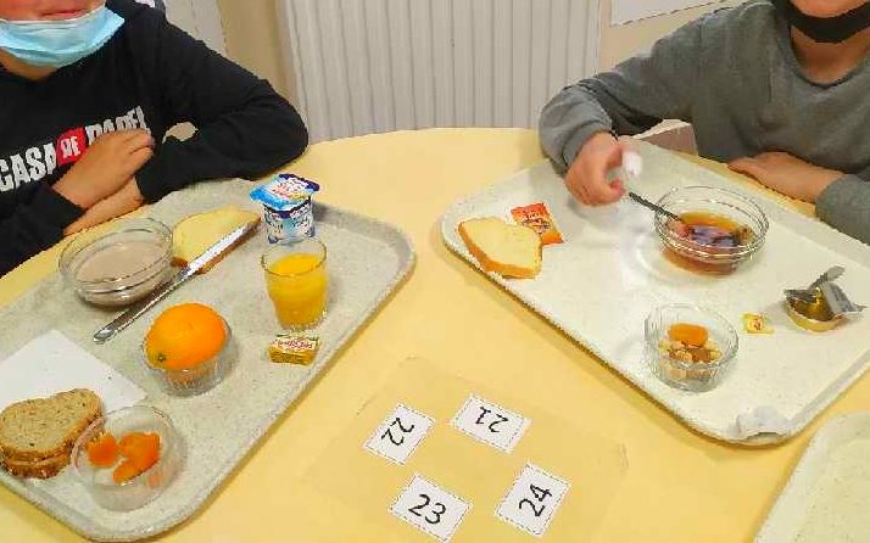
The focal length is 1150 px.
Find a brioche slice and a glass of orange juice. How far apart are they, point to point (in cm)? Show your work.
Brioche slice: at (206, 231), depth: about 123.3 cm
Glass of orange juice: at (297, 281), depth: about 109.5 cm
Difference across the image: about 12.5 cm
Depth difference = 123.3 - 109.5 = 13.8 cm
Distance = sqrt(difference across the image^2 + depth difference^2) = sqrt(12.5^2 + 13.8^2) = 18.6 cm
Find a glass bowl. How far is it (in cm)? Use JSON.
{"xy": [118, 262], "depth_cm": 119.0}
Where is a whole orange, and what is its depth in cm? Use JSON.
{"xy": [184, 336], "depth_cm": 105.5}
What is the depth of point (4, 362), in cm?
109.9
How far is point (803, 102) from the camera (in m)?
1.299
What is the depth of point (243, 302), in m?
1.157
